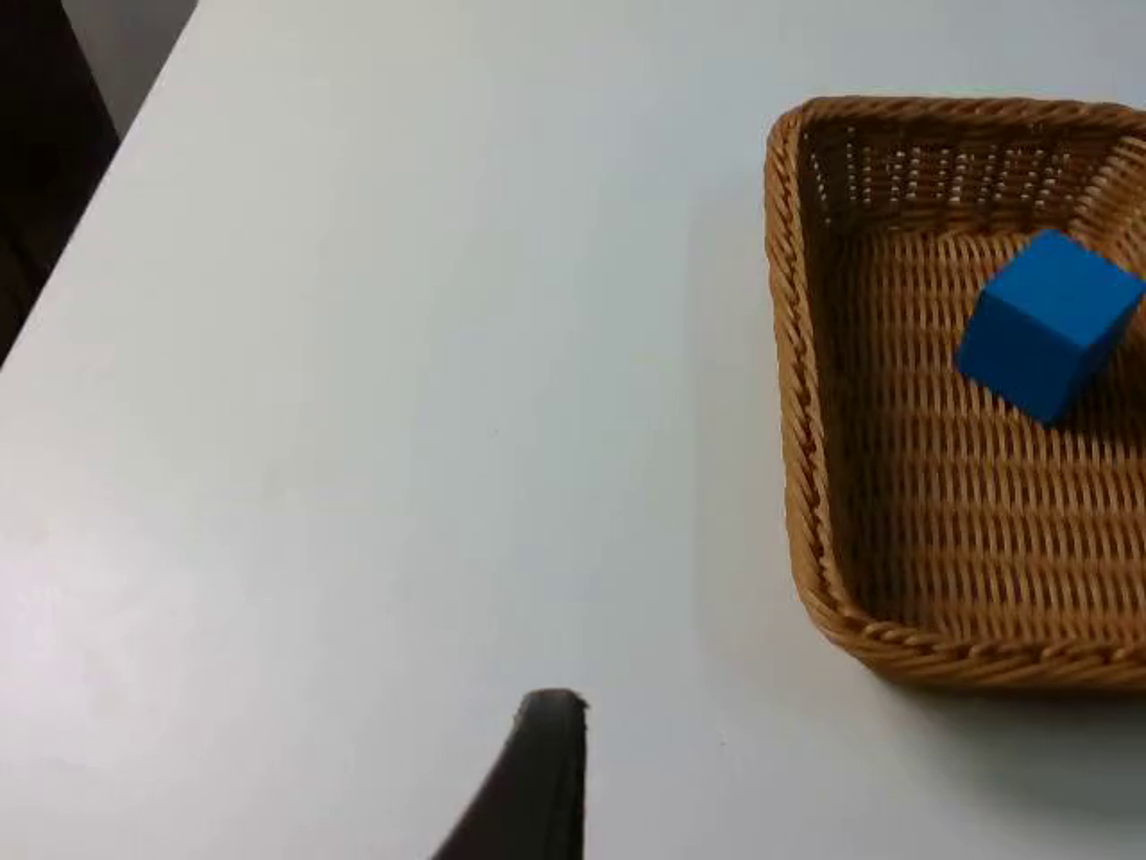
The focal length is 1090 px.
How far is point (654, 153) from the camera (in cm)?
63.3
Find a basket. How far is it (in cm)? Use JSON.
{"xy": [788, 357], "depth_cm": 45.4}
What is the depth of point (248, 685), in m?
0.440
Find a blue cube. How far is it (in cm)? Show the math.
Position in the image: (1048, 325)
Edges: (1002, 394), (1088, 251)
Apparent size = √((1088 − 1002)² + (394 − 251)²) = 167 px
Real size ≈ 7.0 cm
Depth = focal length × real size / apparent size = 1090 × 7.0 / 167 = 45.7 cm
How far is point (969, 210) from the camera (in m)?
0.565
